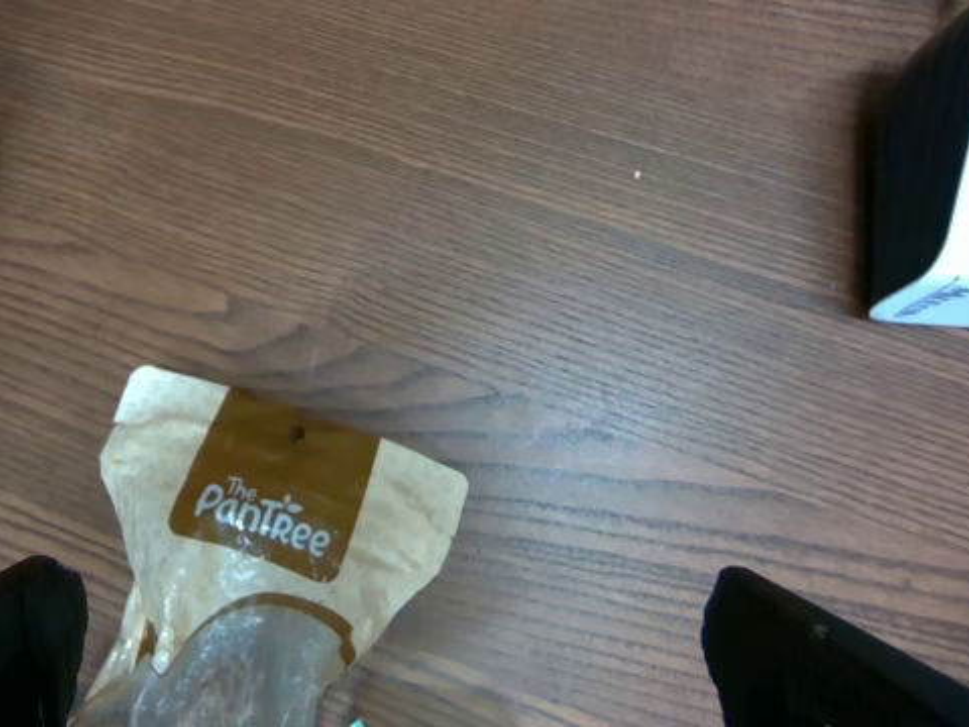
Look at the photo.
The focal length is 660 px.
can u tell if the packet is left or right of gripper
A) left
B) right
A) left
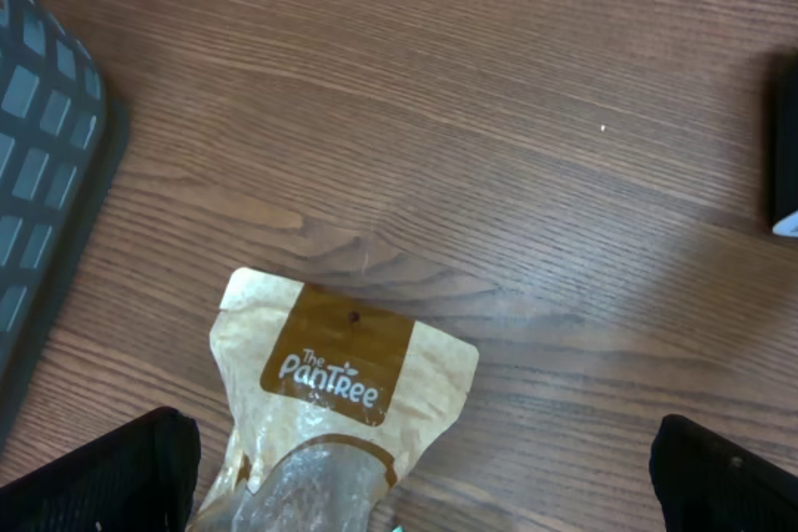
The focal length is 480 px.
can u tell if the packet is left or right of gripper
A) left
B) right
A) left
